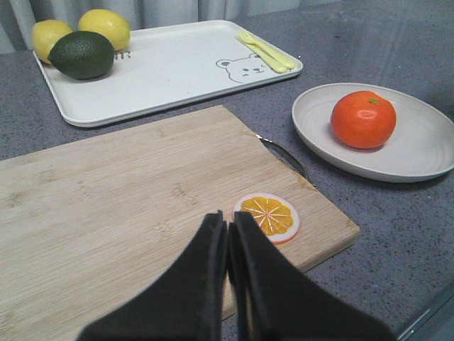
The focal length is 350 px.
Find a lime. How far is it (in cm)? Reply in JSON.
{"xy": [82, 55], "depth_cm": 47.6}
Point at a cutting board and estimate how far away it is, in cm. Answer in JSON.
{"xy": [100, 211], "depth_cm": 30.5}
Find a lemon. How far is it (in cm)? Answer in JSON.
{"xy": [104, 21], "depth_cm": 55.4}
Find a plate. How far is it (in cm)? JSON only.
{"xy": [418, 152], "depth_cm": 42.7}
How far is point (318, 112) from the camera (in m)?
0.482
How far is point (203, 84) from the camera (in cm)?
52.8
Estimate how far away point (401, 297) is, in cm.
27.4
